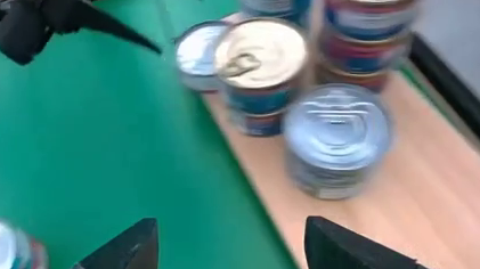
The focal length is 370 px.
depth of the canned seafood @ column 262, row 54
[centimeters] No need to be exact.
34 cm
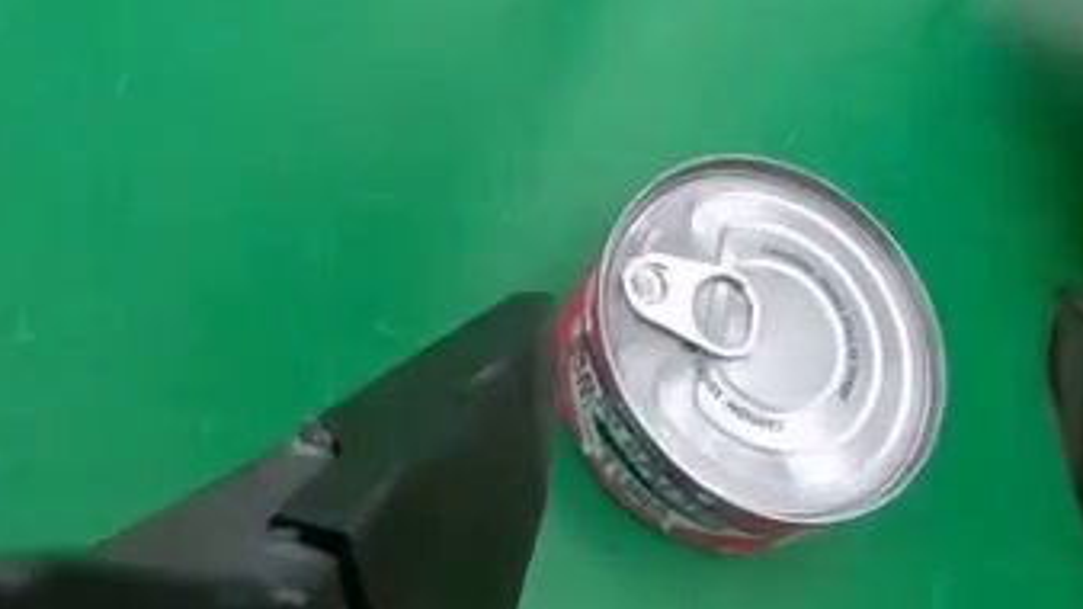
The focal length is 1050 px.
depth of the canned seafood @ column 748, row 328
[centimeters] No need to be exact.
23 cm
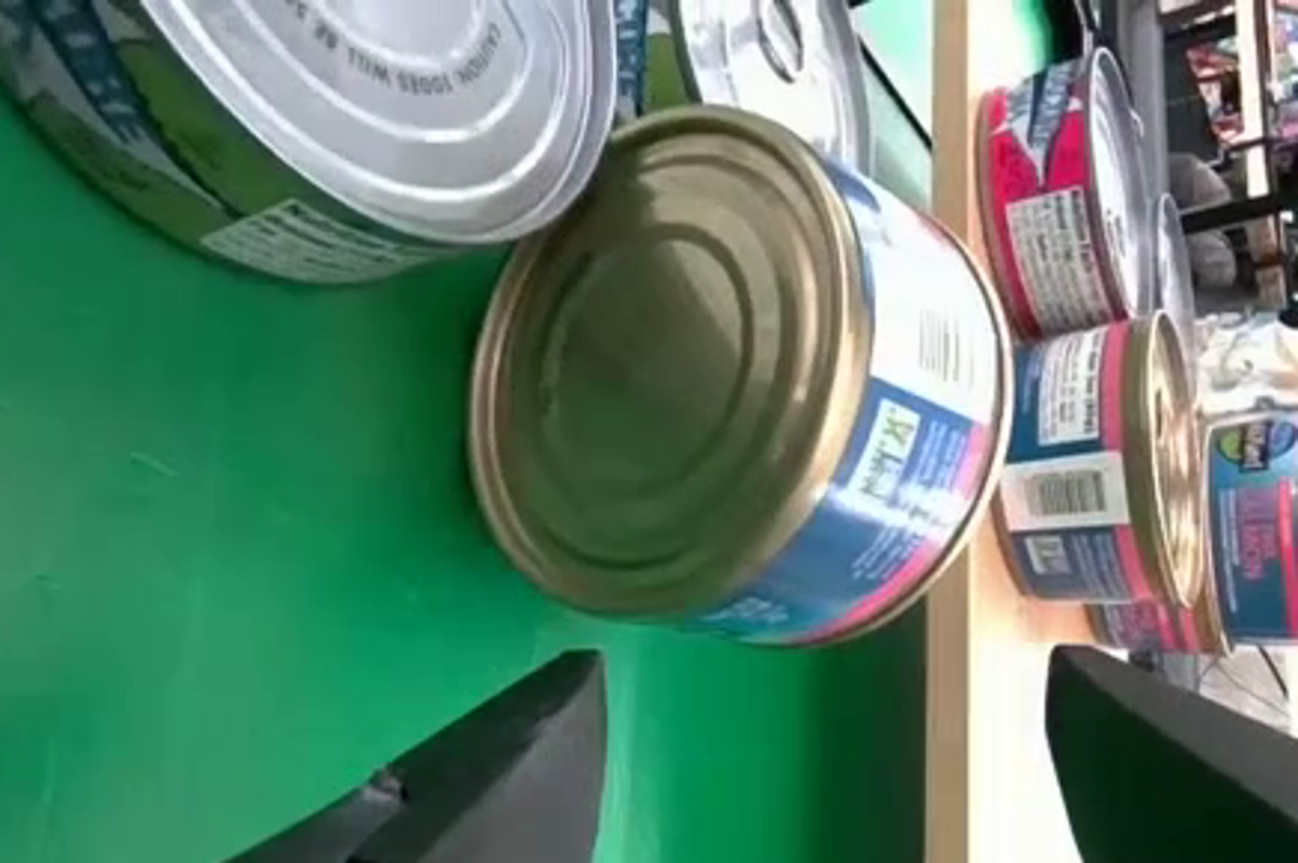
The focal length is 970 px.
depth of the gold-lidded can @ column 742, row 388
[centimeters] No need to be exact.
13 cm
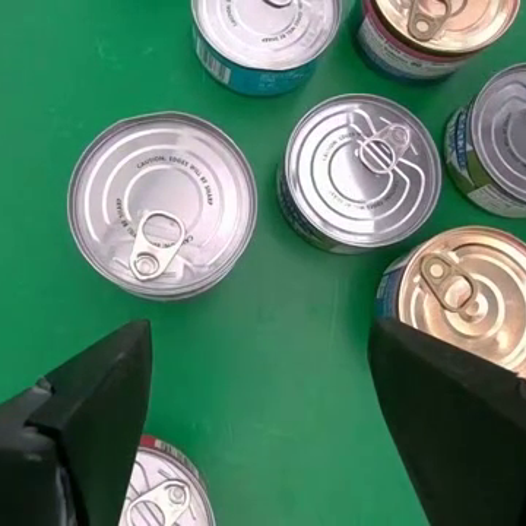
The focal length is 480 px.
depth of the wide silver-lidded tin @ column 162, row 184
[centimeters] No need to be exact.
22 cm
